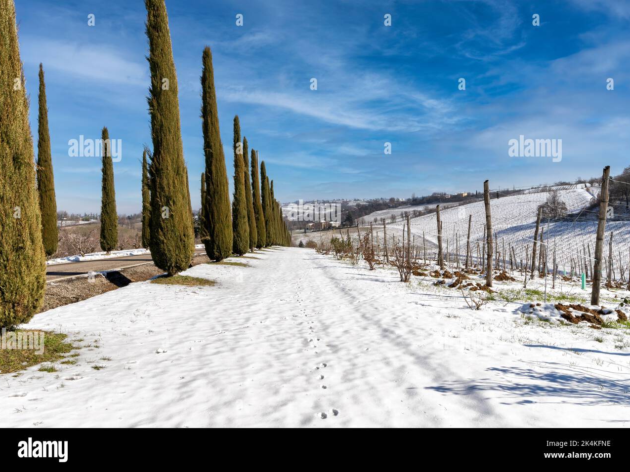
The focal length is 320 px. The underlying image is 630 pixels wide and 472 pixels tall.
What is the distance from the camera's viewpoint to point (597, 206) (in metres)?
43.7

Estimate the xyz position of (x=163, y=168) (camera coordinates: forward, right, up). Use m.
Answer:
(9.88, -4.70, 2.09)

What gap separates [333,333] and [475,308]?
12.0 ft

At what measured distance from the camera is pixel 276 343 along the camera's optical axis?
4865 millimetres

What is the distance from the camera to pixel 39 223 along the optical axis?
4.73m

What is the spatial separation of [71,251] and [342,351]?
24.3 m

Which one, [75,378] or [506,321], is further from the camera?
[506,321]

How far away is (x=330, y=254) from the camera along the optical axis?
103 feet

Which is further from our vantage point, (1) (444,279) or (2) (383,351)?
(1) (444,279)

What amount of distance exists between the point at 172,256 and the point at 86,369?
21.5 feet

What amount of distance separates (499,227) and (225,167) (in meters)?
44.1

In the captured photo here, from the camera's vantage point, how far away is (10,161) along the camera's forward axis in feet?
14.1

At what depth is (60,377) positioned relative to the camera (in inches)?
136

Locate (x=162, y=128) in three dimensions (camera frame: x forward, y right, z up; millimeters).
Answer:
(9926, -4753, 3367)

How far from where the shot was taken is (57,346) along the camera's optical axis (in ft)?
14.2

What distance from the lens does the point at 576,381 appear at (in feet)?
10.7

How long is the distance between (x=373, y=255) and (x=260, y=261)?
22.5 ft

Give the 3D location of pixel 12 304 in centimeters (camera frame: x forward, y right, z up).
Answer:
(431, -411, -94)

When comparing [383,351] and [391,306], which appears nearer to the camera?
[383,351]

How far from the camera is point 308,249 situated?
47903 millimetres
